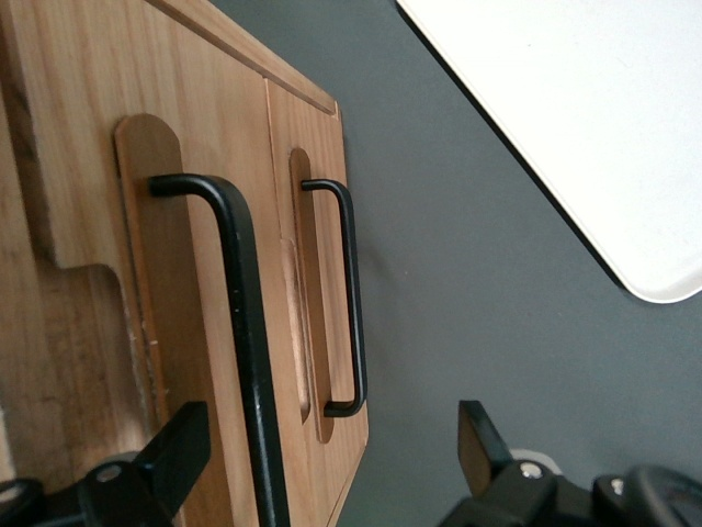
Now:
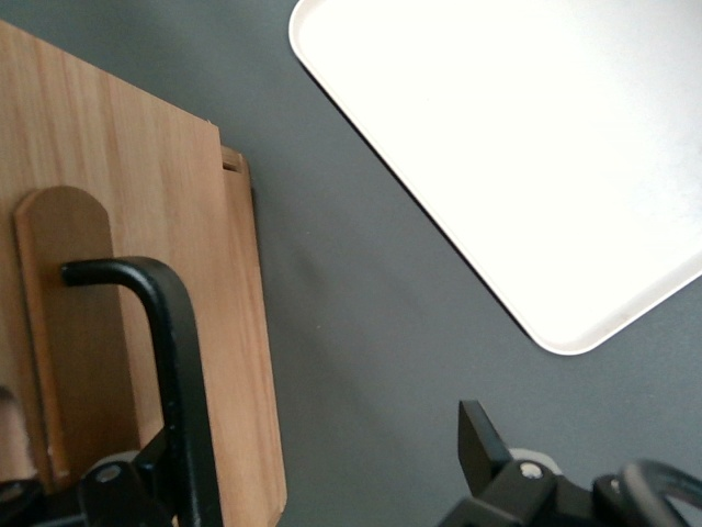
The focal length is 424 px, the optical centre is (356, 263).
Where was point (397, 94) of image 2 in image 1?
[498, 40]
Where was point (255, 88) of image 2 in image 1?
[351, 34]
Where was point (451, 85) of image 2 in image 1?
[555, 29]
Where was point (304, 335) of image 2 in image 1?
[391, 280]
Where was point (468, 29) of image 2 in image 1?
out of view
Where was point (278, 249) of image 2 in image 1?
[368, 196]
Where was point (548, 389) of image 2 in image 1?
[635, 337]
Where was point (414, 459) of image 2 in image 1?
[494, 401]
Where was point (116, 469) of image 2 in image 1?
on the gripper
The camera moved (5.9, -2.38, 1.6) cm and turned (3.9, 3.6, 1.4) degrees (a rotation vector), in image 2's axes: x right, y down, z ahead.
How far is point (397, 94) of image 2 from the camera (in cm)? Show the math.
Same point in image 1: (498, 40)
Lens distortion: small
With the camera's turn undone = (498, 40) rotated by (-3.9, -3.6, -1.4) degrees = (460, 76)
Shift in x = 460 − 397 = 63 px
Pixels from centre = 460 − 356 = 104 px
Depth = (focal length × move right − pixels from centre × move ahead) / shift = (424 × 5.9 − 104 × 1.6) / 63 = (2501.6 − 166.4) / 63 = 2335.2 / 63 = 37.1 cm
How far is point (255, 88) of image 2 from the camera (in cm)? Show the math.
Same point in image 1: (351, 34)
Lens distortion: small
With the camera's turn undone = (351, 34) rotated by (-3.9, -3.6, -1.4) degrees = (320, 70)
Shift in x = 320 − 255 = 65 px
Pixels from centre = 320 − 356 = -36 px
Depth = (focal length × move right − pixels from centre × move ahead) / shift = (424 × 5.9 − (-36) × 1.6) / 65 = (2501.6 − (-57.6)) / 65 = 2559.2 / 65 = 39.4 cm
